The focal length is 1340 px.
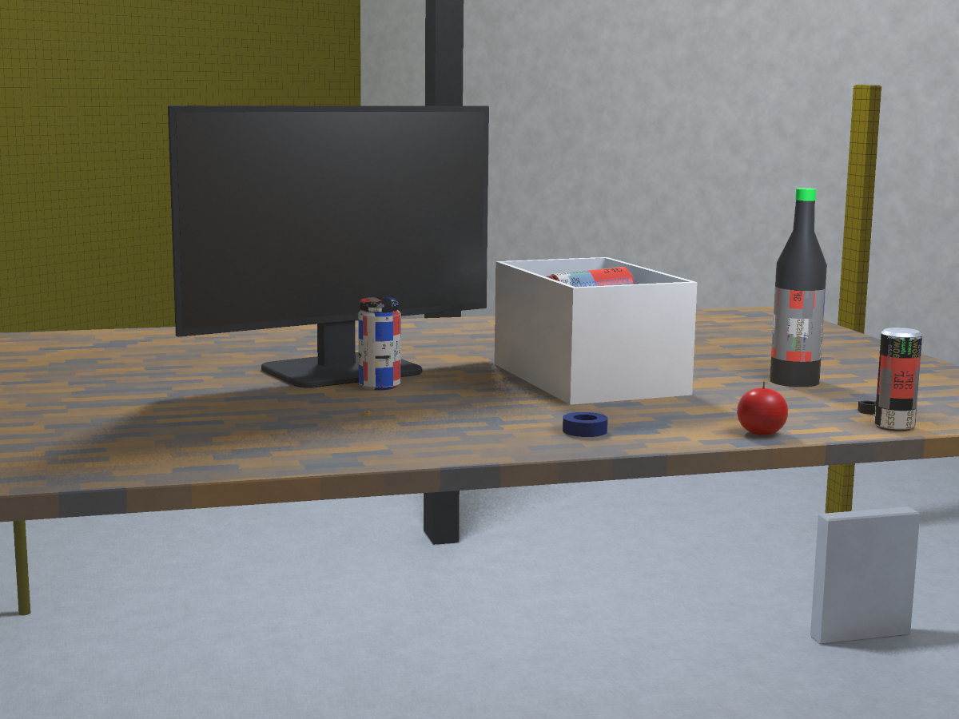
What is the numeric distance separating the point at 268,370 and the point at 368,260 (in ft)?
0.769

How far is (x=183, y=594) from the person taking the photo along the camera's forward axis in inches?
135.46

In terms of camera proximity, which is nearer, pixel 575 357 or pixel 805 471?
pixel 575 357

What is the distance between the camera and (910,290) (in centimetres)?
522.9

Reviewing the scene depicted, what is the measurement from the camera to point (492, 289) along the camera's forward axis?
21.050 feet

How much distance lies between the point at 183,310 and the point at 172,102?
13.128ft

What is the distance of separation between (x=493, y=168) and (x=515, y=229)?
0.308m

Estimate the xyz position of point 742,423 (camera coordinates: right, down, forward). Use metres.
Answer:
(0.347, 0.084, 1.774)

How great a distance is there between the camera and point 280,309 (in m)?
2.061

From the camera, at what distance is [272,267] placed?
2042 mm

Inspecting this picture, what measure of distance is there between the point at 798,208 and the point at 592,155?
3991mm

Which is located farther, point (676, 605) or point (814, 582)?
point (676, 605)

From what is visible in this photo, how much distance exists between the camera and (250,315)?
2.036 meters

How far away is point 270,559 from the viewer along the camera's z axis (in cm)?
370.0

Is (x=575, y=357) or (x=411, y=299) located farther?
(x=411, y=299)

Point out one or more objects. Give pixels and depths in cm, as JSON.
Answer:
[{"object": "nut", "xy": [867, 407], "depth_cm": 190.2}]

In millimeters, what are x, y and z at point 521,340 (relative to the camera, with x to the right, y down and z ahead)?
(65, -29, 2097)

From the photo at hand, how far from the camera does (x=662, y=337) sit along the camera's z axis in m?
1.972
